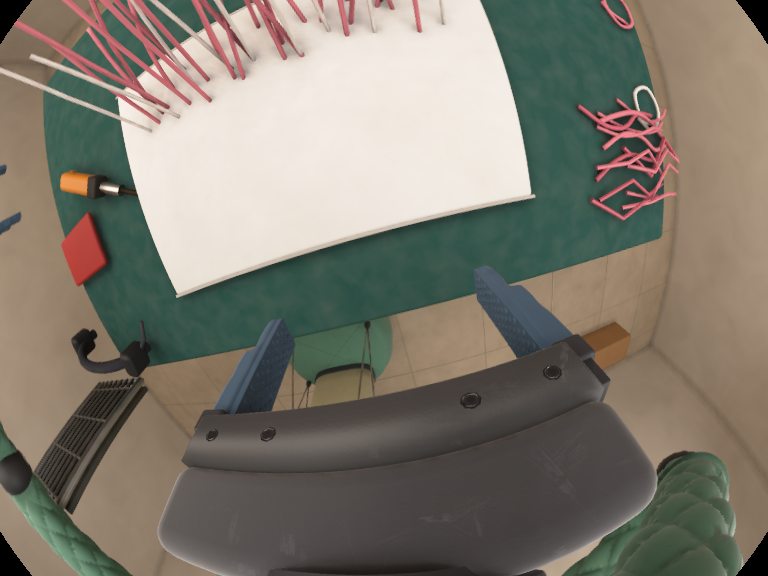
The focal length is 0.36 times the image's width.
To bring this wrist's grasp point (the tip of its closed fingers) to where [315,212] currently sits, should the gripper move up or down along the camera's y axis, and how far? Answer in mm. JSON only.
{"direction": "up", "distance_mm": 128}

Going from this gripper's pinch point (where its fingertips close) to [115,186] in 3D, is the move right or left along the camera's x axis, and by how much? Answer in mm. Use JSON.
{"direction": "left", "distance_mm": 546}

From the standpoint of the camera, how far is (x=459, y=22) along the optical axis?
0.27 m

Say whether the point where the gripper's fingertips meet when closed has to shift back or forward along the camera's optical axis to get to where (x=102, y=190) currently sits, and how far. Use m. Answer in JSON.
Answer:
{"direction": "forward", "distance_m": 0.178}

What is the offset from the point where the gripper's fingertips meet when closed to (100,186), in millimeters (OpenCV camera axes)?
(-596, -226, 173)

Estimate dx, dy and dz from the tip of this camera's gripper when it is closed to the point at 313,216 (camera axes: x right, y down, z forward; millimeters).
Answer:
(-106, -123, 252)

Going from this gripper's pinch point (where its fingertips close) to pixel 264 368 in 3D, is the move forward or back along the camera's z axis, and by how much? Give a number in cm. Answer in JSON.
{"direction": "back", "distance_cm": 3.5}

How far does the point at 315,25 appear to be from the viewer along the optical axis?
271 millimetres

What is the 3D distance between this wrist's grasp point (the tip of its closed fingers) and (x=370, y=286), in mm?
330

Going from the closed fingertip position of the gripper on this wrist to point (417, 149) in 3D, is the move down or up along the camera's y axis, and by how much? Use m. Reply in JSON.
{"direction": "up", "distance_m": 0.217}

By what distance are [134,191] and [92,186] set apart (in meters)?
0.12

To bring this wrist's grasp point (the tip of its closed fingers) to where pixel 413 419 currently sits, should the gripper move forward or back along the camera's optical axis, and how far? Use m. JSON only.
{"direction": "back", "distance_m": 0.097}

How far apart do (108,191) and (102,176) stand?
47mm

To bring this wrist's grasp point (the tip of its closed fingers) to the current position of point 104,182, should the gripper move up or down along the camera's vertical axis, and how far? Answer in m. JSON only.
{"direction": "up", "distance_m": 0.235}

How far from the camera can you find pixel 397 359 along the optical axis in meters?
1.50

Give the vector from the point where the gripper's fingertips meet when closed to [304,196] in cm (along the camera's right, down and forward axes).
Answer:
(-11.9, -15.2, 23.8)

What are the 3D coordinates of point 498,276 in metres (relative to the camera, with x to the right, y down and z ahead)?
(0.057, -0.006, 0.128)

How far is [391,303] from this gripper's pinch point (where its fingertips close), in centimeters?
34.5

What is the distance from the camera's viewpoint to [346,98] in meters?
0.33

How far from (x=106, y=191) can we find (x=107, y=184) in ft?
0.05
